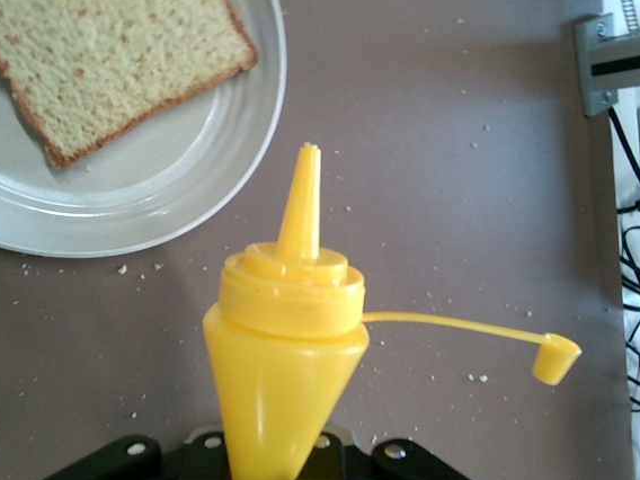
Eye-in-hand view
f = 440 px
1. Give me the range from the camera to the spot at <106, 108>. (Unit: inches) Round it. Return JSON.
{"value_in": 8}
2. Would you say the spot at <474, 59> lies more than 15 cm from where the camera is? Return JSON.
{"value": true}
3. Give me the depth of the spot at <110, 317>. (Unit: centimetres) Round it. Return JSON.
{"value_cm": 24}
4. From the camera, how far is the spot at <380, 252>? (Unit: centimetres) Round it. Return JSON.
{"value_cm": 32}
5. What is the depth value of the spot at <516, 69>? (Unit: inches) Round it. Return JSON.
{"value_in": 14}
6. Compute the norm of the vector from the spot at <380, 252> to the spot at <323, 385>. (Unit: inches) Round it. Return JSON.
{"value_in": 9}
